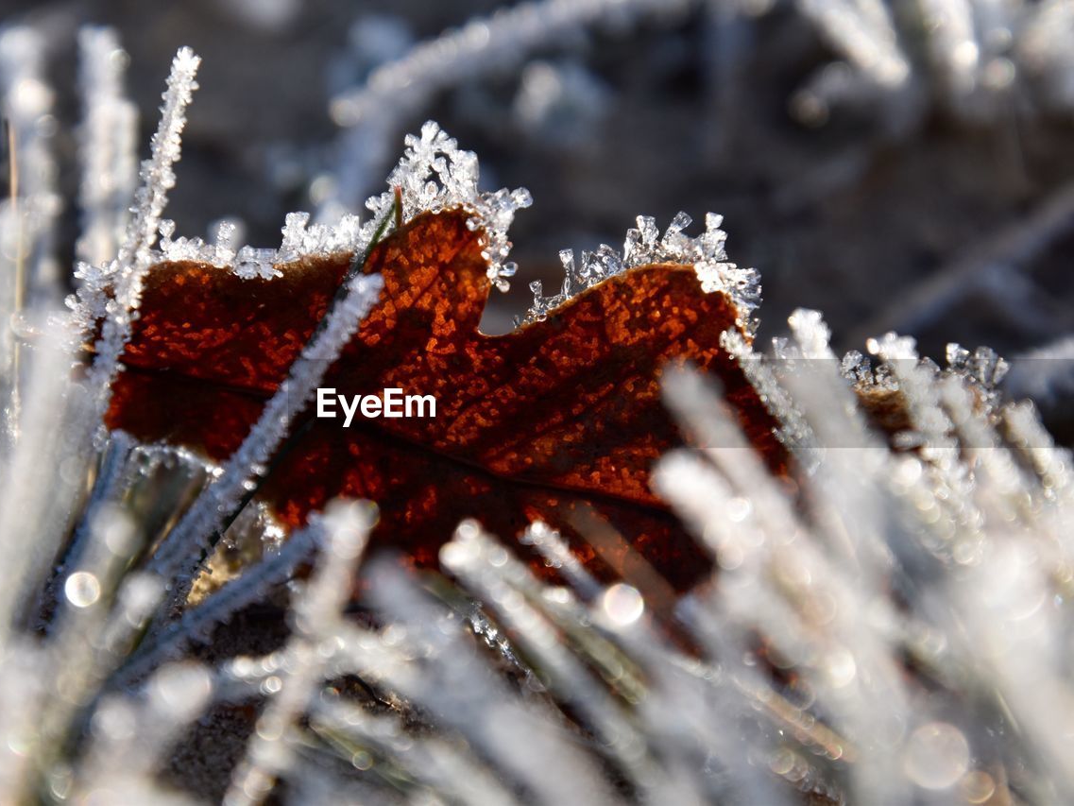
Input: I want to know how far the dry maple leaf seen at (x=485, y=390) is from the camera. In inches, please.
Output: Around 5.1 in
